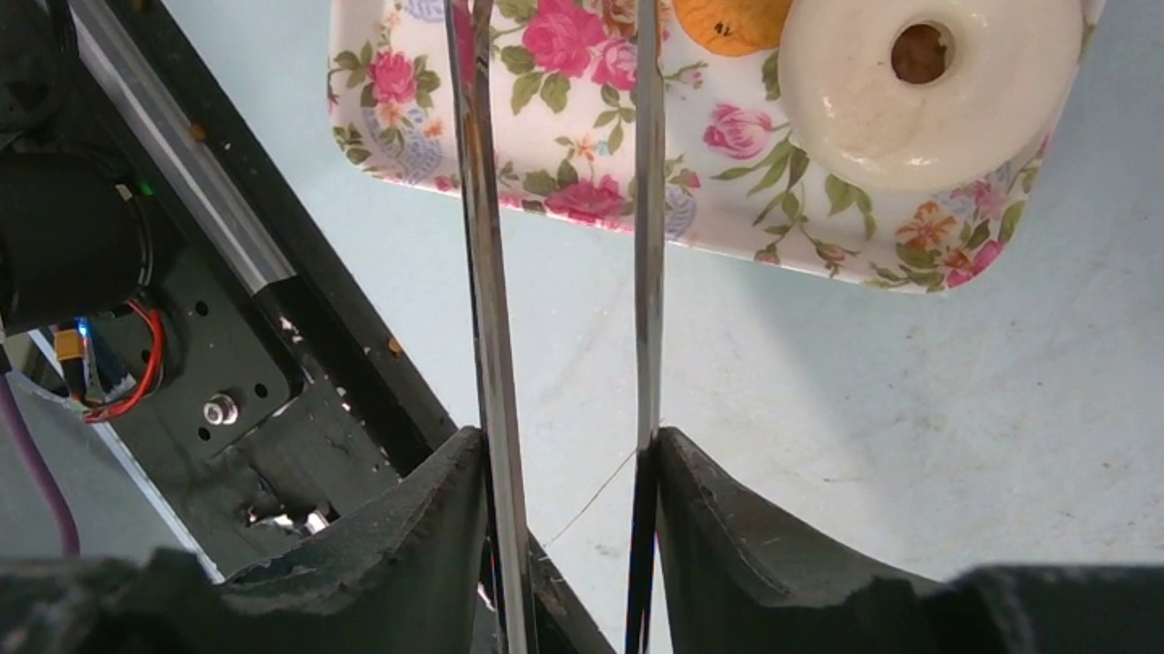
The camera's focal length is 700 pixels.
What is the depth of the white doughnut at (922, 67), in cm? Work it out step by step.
Physical size ≈ 6.8 cm
Edge pixels: (778, 79), (1071, 79)
Size in pixels = 1071 - 778 = 293 px
Distance = focal length · physical size / size in pixels = 700 · 6.8 / 293 = 16.2 cm
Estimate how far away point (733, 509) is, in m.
0.097
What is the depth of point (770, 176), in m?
0.214
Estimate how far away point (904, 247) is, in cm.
20.9
